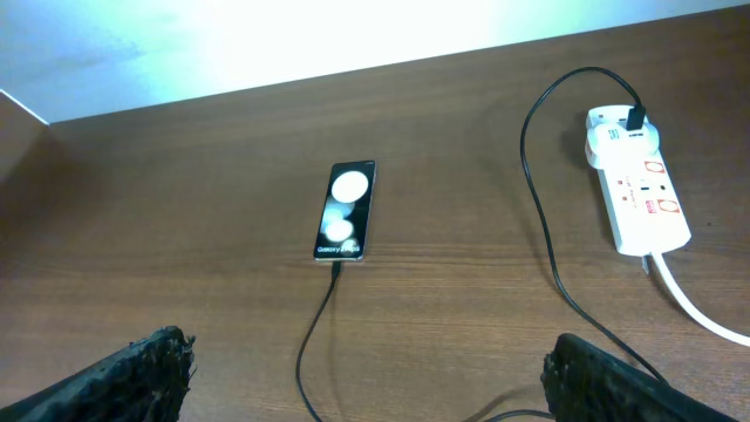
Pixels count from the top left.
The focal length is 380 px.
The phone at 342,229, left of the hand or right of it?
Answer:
Left, no doubt.
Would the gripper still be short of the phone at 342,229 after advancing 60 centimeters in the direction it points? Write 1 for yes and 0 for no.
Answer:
0
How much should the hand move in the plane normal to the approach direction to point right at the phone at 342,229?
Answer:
The gripper should go 4.3 centimeters left and 17.1 centimeters down.
